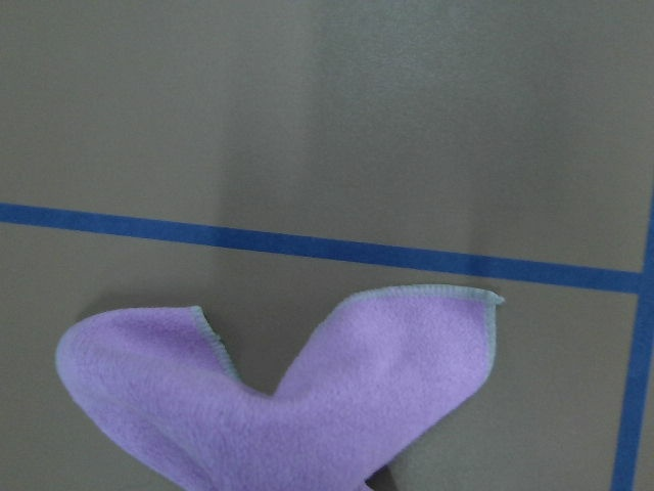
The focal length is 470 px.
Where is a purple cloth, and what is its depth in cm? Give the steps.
Position in the image: (401, 353)
Endpoints: (86, 412), (484, 379)
Apparent span = sqrt((484 - 86)**2 + (412 - 379)**2) = 399 px
True span ~ 18.3 cm
Distance = focal length * true span / apparent span = 470 * 18.3 / 399 = 21.6 cm
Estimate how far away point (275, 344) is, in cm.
23.5
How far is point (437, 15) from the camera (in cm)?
22.1
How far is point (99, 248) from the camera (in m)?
0.243
